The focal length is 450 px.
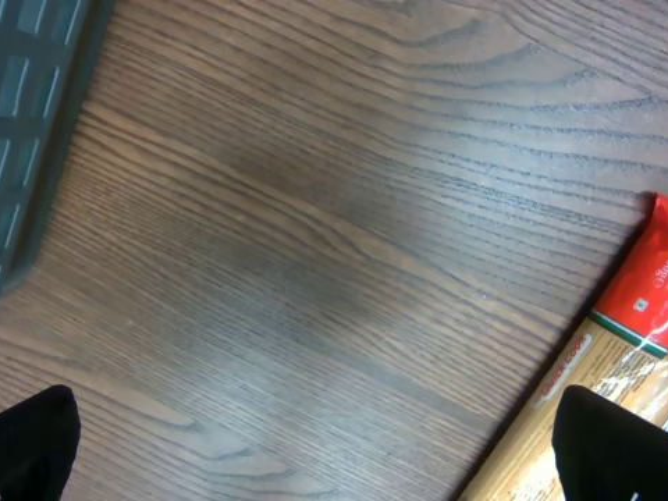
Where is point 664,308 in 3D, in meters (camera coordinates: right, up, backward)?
(0.165, -0.029, -0.233)

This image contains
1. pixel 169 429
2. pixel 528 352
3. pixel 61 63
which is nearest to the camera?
pixel 61 63

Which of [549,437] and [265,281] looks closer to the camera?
[549,437]

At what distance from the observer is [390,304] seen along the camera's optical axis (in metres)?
0.266

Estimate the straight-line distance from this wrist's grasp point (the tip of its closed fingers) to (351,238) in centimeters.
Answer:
17.1

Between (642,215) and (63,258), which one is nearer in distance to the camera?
(642,215)

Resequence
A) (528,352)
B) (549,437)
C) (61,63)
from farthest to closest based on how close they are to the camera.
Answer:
(528,352), (61,63), (549,437)

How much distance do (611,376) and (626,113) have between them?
0.137 metres

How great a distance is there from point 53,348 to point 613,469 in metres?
0.318

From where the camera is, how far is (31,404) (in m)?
0.079

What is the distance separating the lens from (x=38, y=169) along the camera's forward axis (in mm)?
228

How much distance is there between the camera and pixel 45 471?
0.082 metres

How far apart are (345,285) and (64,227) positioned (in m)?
0.178

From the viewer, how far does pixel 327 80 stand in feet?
0.804

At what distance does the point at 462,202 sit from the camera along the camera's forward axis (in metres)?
0.252

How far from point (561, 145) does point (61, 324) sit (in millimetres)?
318

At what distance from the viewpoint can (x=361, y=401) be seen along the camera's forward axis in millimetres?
280

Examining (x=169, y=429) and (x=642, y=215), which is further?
(x=169, y=429)

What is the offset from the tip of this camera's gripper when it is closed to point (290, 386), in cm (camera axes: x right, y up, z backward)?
(-2.2, -5.1, -18.7)

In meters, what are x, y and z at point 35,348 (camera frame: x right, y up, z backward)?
(-0.200, -0.066, -0.290)

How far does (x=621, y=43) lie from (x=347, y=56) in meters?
0.137

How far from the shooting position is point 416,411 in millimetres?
278

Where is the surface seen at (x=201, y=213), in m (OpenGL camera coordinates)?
(-0.079, 0.022, -0.264)

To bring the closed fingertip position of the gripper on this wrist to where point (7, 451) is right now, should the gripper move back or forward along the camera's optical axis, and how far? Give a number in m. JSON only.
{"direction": "back", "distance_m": 0.023}

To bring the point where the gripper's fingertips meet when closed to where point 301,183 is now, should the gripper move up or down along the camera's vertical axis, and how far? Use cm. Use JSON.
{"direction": "up", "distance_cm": 7.2}

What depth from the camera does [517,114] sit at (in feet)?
0.793

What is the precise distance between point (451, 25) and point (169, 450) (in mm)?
310
